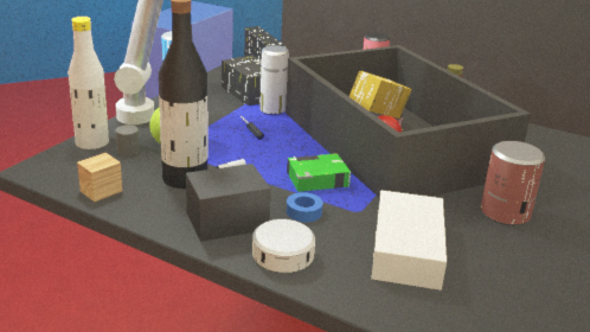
measured distance the box at pixel (226, 200) to the bottle at pixel (87, 89) (inches) = 15
z offset the surface at (397, 71) from the surface at (275, 293) (inches) = 22
farther from viewpoint the box at pixel (226, 200) vs the bottle at pixel (87, 89) = bottle
distance camera to the block at pixel (100, 177) (inches) = 39
farthest of the surface at (11, 244) and the surface at (236, 209) = surface at (11, 244)
the surface at (534, 159) depth estimate (inches) = 38
3D distance between the block at pixel (100, 177) and the surface at (236, 209) (inches) = 9
